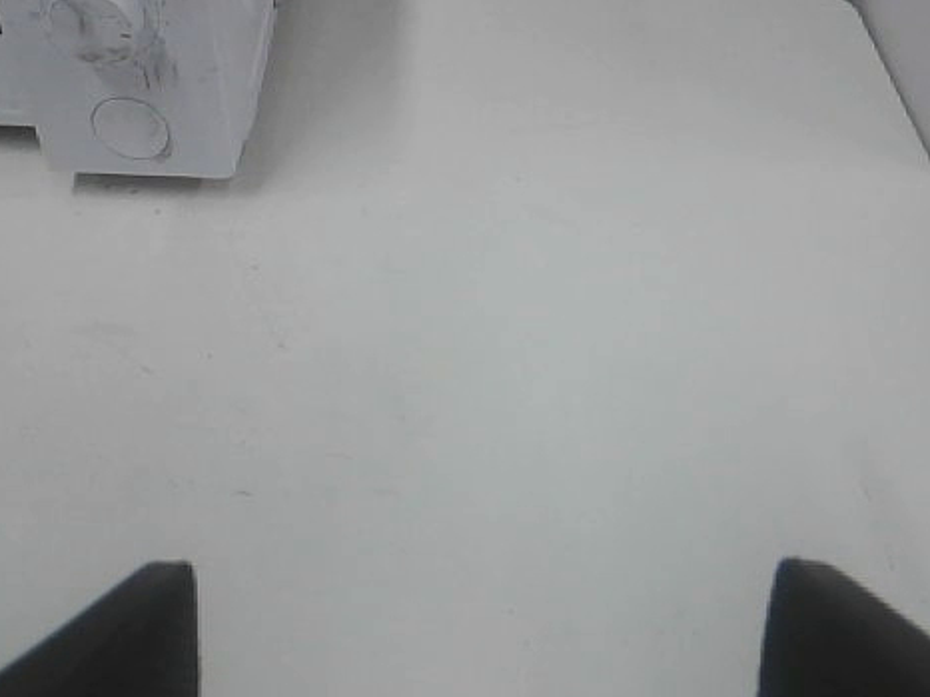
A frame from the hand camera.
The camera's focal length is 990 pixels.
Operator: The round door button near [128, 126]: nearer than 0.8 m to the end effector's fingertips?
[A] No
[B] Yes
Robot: B
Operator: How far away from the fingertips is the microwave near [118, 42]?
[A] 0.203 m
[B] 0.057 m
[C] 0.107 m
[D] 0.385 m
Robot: D
